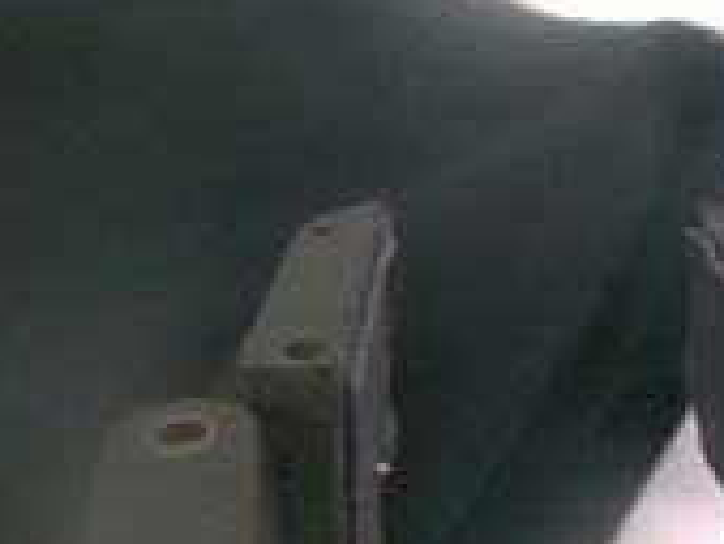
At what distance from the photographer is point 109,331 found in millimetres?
158

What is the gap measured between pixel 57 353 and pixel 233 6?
0.08 meters

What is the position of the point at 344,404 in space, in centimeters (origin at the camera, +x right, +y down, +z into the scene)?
(-0.1, 1.0, 7.2)

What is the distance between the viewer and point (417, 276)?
0.14 meters

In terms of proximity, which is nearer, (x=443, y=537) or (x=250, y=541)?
(x=250, y=541)

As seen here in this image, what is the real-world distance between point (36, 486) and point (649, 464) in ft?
0.30

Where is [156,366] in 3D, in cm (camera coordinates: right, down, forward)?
(-3.2, 1.5, 15.2)

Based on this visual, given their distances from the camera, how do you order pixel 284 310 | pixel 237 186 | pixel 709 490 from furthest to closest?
pixel 237 186 > pixel 709 490 > pixel 284 310

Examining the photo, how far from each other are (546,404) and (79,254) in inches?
3.44

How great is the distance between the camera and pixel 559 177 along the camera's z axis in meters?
0.15

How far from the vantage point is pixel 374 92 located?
17.6 centimetres

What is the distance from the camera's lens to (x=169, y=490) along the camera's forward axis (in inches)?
2.51

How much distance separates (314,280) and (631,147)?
7.7 cm

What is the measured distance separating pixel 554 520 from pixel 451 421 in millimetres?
22

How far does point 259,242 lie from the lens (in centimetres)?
16.7

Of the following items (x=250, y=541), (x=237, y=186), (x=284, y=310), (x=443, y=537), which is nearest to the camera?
(x=250, y=541)

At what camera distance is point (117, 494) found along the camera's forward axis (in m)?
0.06

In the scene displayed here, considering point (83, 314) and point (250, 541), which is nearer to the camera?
point (250, 541)

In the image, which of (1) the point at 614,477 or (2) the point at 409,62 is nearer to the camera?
(1) the point at 614,477

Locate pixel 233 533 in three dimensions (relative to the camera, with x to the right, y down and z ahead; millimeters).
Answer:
(-8, 16, 59)

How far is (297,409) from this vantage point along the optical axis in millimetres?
72

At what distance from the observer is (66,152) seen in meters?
0.18

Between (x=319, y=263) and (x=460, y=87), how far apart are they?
9.0 centimetres
